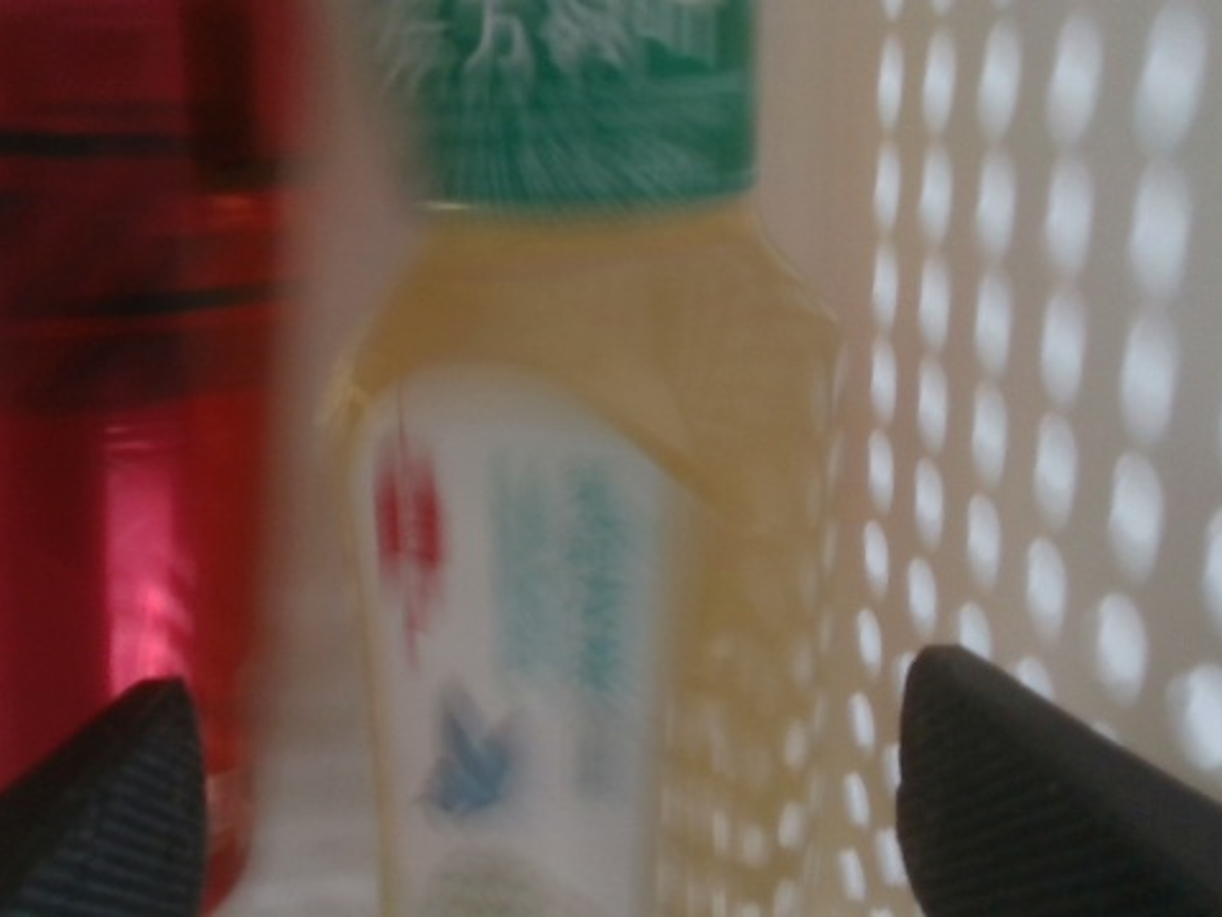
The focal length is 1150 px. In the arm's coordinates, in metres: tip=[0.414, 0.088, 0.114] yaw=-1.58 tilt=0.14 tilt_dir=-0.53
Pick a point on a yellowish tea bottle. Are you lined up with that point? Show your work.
Yellowish tea bottle: at (574, 459)
Where the gripper would land: (517, 546)
Error right in the picture ≈ 0.010 m
Error up in the picture ≈ 0.014 m
Picture right, in the arm's axes = (cos(yaw), sin(yaw)) = (cos(-1.58), sin(-1.58)) = (-0.009, -1.000)
Picture up, in the arm's axes = (-sin(yaw), cos(yaw)) = (1.000, -0.009)
Move = error right × picture right + error up × picture up = 0.010 × (-0.009, -1.000) + 0.014 × (1.000, -0.009) = (0.014, -0.010) m
Goal = tip + move = (0.414, 0.088) + (0.014, -0.010) = (0.428, 0.078) m
Length of the move = √(0.014² + (-0.010)²) = 0.017 m
Lined up (within 0.02 m)? 0.017 < 0.02, so yes
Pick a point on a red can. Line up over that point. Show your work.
Red can: at (64, 383)
Where the gripper would land: (517, 546)
Error right in the picture ≈ -0.070 m
Error up in the picture ≈ 0.028 m
Picture right, in the arm's axes = (cos(yaw), sin(yaw)) = (cos(-1.58), sin(-1.58)) = (-0.009, -1.000)
Picture up, in the arm's axes = (-sin(yaw), cos(yaw)) = (1.000, -0.009)
Move = error right × picture right + error up × picture up = -0.070 × (-0.009, -1.000) + 0.028 × (1.000, -0.009) = (0.029, 0.070) m
Goal = tip + move = (0.414, 0.088) + (0.029, 0.070) = (0.443, 0.158) m
Length of the move = √(0.029² + 0.070²) = 0.076 m
Lined up already (within 0.02 m)? 0.076 ≥ 0.02, so no
